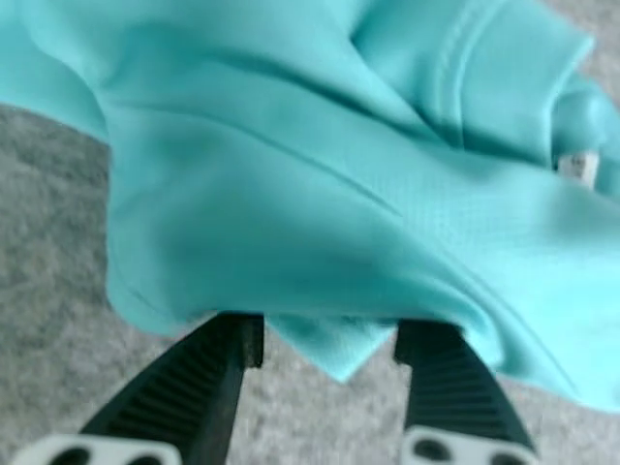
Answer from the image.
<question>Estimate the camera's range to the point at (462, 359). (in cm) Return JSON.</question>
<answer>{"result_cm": 9.8}</answer>
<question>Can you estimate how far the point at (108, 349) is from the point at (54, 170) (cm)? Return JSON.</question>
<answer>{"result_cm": 5.8}</answer>
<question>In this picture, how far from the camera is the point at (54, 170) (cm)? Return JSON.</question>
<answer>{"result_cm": 13.7}</answer>
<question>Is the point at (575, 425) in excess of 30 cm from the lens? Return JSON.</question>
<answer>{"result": false}</answer>
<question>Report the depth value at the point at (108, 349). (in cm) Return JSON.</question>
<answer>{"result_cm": 13.3}</answer>
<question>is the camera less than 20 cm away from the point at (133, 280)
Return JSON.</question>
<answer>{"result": true}</answer>
